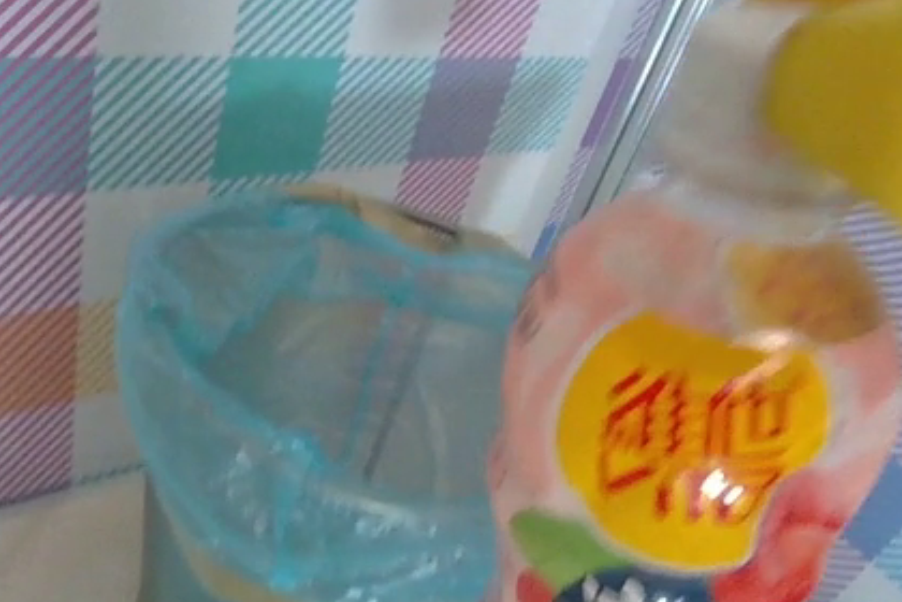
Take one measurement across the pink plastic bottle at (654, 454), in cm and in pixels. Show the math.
Real size ≈ 6.3 cm
Edge pixels: (506, 371), (828, 552)
Apparent size = √((828 − 506)² + (552 − 371)²) = 369 px
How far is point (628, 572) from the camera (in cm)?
14.3
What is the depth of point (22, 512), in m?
0.636
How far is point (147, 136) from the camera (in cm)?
52.8
